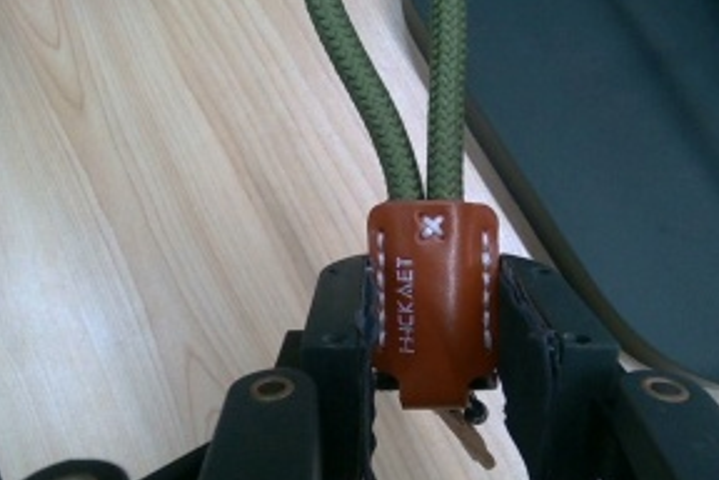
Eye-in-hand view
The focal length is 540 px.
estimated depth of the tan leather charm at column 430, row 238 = 84 mm
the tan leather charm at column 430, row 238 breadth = 19 mm
